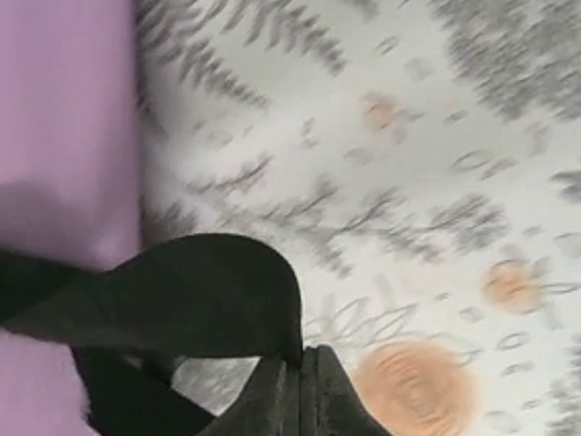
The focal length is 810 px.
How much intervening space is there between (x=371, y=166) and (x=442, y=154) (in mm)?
24

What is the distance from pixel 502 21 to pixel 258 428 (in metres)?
0.17

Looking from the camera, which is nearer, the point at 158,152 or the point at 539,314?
the point at 539,314

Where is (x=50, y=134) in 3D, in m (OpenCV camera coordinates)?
(-0.082, -0.028, 0.278)

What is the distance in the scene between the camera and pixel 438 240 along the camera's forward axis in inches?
9.92

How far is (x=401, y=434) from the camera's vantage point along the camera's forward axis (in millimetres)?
272

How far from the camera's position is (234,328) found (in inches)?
6.48

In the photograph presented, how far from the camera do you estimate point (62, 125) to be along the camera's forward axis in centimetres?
27.6

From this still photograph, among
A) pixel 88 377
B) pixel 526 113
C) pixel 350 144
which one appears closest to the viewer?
pixel 526 113

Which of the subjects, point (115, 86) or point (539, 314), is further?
point (115, 86)

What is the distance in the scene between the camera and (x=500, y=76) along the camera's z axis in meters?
0.23

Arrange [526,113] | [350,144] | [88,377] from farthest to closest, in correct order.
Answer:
[88,377] > [350,144] > [526,113]

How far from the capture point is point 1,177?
0.29 m

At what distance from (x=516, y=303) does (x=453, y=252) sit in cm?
2.5

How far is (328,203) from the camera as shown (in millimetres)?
266

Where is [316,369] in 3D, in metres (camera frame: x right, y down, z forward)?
(0.004, 0.024, 0.125)

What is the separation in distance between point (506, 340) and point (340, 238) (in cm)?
6.3

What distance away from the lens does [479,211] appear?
0.801 ft

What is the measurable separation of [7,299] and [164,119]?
3.41 inches

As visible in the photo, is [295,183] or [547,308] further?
[295,183]

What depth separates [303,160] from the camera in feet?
0.88

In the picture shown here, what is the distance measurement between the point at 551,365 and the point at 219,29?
0.499ft

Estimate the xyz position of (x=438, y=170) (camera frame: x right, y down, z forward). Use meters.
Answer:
(0.046, -0.014, 0.247)
